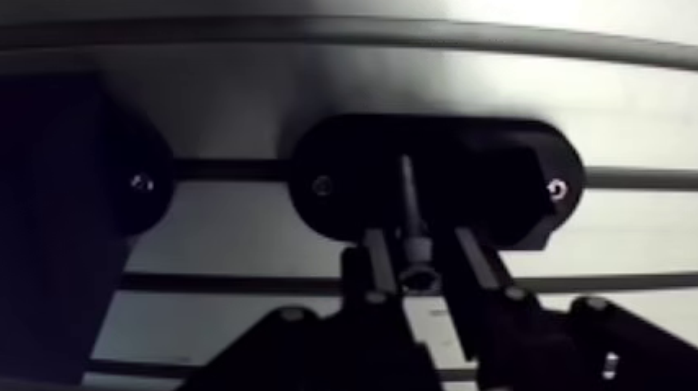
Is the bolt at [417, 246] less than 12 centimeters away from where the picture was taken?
no
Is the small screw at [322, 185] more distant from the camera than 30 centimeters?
no
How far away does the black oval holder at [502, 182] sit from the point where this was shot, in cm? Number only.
20.0
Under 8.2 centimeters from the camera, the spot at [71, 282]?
no
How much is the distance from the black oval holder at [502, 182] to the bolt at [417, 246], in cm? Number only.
4.3
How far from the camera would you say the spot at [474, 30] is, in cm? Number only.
20.0
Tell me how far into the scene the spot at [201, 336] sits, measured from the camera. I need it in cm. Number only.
25.2
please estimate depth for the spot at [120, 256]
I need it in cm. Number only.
21.3
